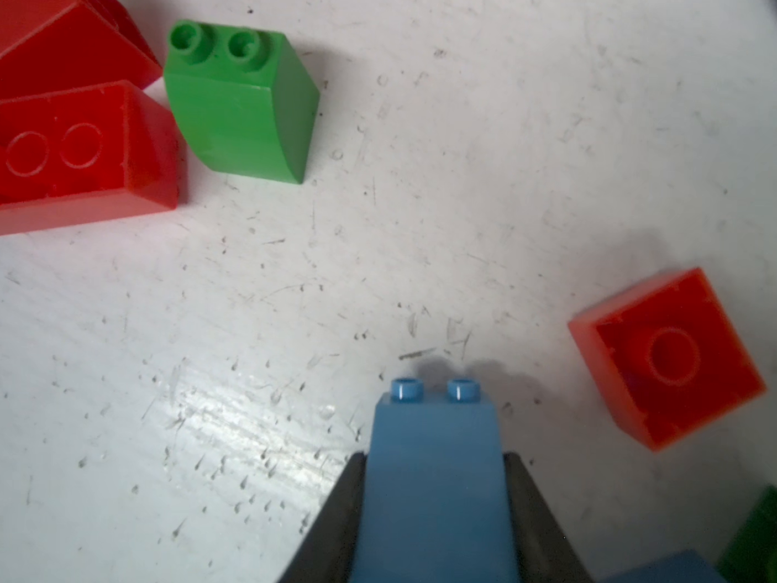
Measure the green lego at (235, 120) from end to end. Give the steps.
True size ~ 4.3 cm
Edge pixels: (228, 173), (249, 28)
Size in the image = sqrt((249 - 228)**2 + (173 - 28)**2) = 147 px
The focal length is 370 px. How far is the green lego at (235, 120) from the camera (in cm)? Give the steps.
Depth = focal length * true size / size in the image = 370 * 4.3 / 147 = 10.8 cm
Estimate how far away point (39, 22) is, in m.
0.102
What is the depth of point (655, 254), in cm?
11.7
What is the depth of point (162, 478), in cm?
11.5
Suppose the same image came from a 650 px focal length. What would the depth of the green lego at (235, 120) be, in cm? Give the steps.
Depth = focal length * true size / size in the image = 650 * 4.3 / 147 = 19.0 cm
